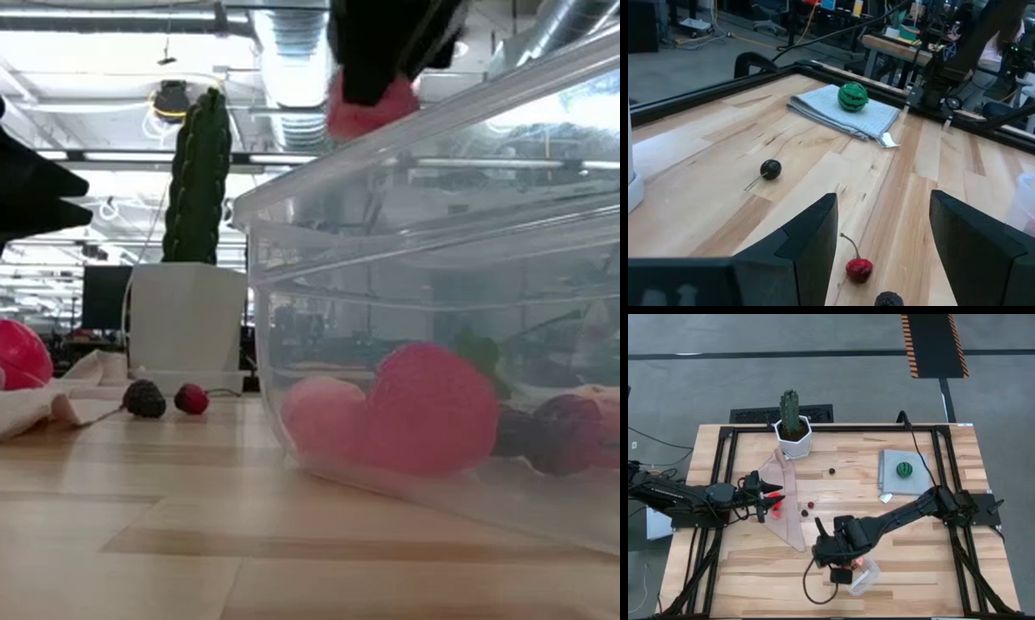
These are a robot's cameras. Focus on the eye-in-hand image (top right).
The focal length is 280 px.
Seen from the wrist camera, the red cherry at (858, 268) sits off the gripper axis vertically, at 119 millimetres down.
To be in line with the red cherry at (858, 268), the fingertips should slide 10 millimetres left.
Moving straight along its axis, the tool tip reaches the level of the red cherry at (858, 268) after 96 millimetres.
